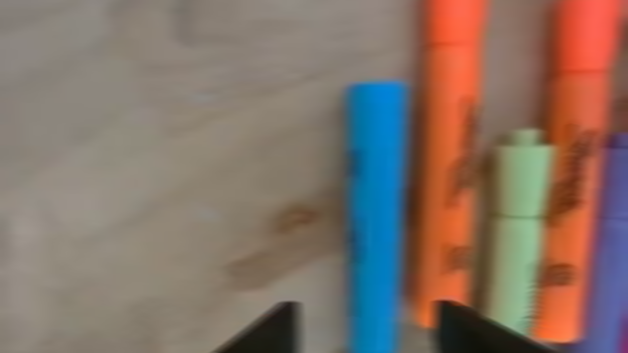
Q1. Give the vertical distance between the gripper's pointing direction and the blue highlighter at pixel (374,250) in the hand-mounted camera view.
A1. 2 mm up.

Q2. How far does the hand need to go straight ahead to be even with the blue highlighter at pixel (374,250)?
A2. About 40 mm.

